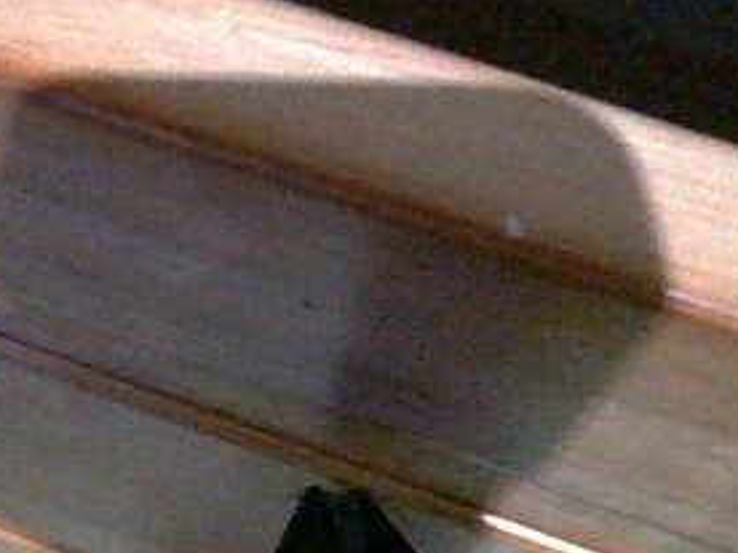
lens-to-point at (54,436) distance = 10.8 centimeters
the point at (592,220) camera depth = 6.3 centimeters
straight-line distance the point at (287,225) to the point at (54,436) = 5.5 centimeters
dist the point at (723,460) to the point at (530,105) = 2.7 centimeters
depth reading for the point at (619,380) = 7.0 centimeters
distance camera to the point at (530,105) = 6.6 centimeters
